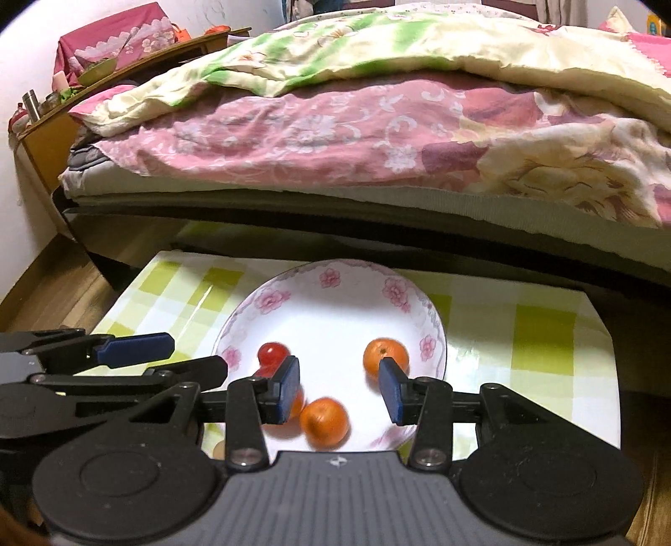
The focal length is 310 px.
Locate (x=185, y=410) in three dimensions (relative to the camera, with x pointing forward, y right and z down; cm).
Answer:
(7.2, -4.1, 3.2)

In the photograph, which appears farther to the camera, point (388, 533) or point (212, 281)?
point (212, 281)

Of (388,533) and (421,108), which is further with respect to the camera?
(421,108)

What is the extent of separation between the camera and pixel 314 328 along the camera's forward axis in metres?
0.267

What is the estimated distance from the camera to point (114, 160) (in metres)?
0.364

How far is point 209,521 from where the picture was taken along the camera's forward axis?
0.119 ft

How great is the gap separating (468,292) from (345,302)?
0.106m

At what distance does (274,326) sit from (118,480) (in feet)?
0.774

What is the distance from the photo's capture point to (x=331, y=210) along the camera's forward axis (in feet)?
0.915

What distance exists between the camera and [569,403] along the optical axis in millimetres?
173

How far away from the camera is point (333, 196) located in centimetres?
26.6

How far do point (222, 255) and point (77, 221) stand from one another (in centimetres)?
57.5

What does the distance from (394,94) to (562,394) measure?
10.10 inches

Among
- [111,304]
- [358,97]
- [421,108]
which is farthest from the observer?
[111,304]

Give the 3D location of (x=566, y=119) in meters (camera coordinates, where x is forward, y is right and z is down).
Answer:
(0.150, 0.160, -0.121)

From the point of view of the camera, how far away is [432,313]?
0.717 ft

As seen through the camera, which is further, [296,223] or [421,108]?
[296,223]

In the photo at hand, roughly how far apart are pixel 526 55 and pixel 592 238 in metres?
0.160

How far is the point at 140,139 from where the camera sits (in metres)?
0.317

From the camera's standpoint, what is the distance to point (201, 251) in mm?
398

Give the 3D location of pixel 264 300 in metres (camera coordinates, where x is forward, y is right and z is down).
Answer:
(0.276, -0.066, 0.008)

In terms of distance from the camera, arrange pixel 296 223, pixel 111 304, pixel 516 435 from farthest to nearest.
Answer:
pixel 111 304 > pixel 296 223 > pixel 516 435

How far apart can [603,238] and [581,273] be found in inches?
1.46
